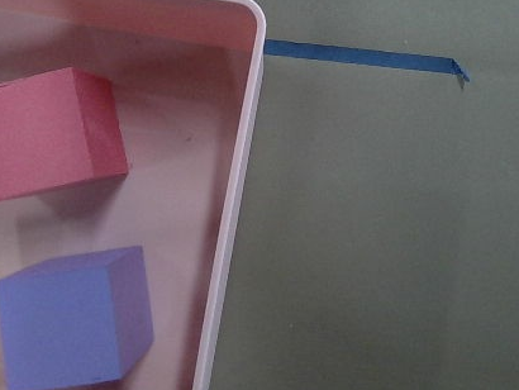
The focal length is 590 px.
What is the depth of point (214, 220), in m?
0.374
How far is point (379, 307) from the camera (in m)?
0.372
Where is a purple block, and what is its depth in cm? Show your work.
Position in the image: (74, 314)
Endpoints: (0, 331), (149, 310)
Size in pixels = sqrt((149 - 0)**2 + (331 - 310)**2) = 150 px
Real size ~ 8.2 cm
Distance from the camera = focal length * real size / size in pixels = 590 * 8.2 / 150 = 32.3 cm
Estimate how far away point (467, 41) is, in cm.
38.1
